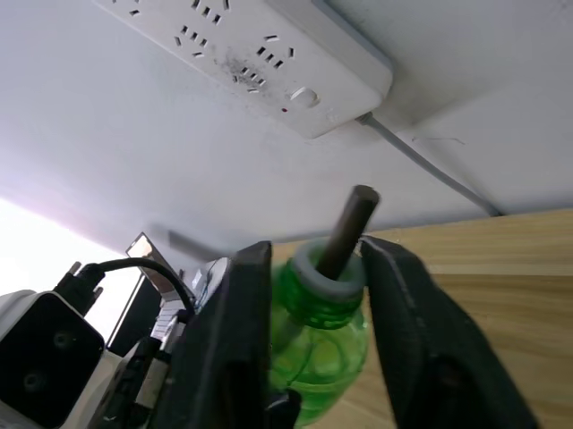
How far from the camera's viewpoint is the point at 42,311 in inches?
5.10

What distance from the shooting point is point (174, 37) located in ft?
0.67

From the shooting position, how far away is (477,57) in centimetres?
20.8

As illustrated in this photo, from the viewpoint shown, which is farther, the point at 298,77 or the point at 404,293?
the point at 298,77

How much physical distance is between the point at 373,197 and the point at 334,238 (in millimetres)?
15

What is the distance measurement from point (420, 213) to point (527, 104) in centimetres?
17.5

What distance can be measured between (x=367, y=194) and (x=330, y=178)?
30.4 cm

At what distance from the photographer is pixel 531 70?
211mm

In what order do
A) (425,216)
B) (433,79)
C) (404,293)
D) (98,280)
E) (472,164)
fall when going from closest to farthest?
(404,293) → (98,280) → (433,79) → (472,164) → (425,216)

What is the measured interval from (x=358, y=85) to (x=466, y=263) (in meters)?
0.21

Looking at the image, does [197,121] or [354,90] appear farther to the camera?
[197,121]

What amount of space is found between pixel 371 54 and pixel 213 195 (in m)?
0.38

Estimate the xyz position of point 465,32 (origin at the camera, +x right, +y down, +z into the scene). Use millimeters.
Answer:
(101, -102, 195)

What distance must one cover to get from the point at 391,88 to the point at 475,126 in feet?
0.24

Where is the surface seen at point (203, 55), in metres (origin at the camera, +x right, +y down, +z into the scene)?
(-0.051, -0.096, 0.212)

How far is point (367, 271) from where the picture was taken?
0.09 meters

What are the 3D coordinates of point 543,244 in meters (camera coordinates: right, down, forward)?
(0.199, 0.025, 0.267)

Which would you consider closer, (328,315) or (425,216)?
(328,315)

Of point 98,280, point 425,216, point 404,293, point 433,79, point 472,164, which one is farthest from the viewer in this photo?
point 425,216

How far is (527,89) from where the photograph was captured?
22.4 cm

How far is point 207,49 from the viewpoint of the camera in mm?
206

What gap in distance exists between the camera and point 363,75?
0.19 meters

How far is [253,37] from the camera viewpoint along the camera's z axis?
0.610ft
